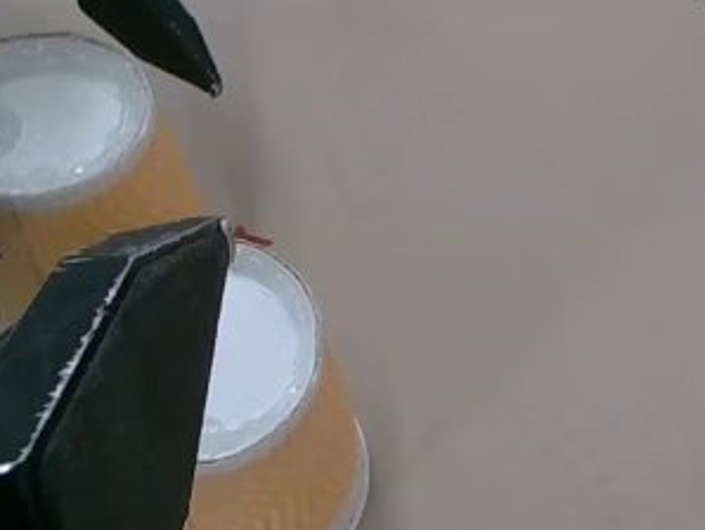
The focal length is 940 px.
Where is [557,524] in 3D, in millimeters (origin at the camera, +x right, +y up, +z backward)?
(58, -73, -263)

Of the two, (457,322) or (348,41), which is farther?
(348,41)

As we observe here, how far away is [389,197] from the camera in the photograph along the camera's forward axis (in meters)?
0.32

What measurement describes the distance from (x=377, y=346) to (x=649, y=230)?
105 mm

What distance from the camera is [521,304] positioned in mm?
300

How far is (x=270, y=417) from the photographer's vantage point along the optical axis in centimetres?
19.4

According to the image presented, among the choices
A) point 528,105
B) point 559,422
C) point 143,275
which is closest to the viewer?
point 143,275

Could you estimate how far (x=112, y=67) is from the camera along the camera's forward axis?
0.782 ft

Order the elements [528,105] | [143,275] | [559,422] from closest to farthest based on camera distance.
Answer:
[143,275] < [559,422] < [528,105]

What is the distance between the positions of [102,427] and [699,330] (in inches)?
10.29

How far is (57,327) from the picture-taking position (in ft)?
0.23

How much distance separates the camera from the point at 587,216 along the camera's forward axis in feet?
1.04

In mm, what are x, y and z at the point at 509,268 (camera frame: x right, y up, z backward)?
(52, -1, -307)

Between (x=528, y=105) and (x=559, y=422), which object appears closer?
(x=559, y=422)

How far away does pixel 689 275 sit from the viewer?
0.31m

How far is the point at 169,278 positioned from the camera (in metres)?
0.08

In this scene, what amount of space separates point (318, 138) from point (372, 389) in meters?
0.10

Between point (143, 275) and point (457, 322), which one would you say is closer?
point (143, 275)

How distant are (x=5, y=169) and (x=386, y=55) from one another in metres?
0.17

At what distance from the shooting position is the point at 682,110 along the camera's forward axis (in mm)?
346

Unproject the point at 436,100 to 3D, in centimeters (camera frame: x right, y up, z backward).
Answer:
(3.2, 6.1, -34.4)

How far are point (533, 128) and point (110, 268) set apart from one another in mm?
279

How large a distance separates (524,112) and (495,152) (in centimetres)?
2.3
